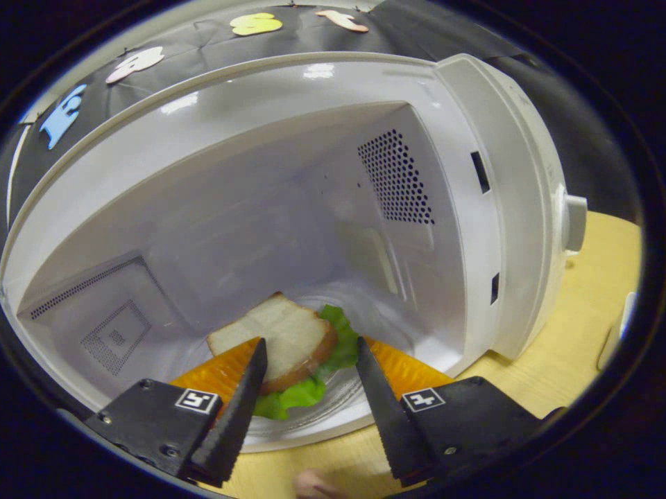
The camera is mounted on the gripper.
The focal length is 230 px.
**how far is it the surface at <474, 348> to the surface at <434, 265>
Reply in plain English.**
Approximately 3.3 inches.

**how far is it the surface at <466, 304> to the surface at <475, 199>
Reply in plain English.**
Approximately 2.5 inches.

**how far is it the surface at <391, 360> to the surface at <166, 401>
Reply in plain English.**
Approximately 4.2 inches.

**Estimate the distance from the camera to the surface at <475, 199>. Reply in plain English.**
Around 3.5 inches.

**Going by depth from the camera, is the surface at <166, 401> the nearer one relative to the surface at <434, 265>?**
Yes.

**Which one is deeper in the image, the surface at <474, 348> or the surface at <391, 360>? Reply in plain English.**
I think the surface at <474, 348>.

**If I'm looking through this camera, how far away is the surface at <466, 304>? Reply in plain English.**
It's roughly 4.1 inches from the lens.

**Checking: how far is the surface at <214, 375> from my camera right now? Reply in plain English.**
It's about 3.0 inches away.

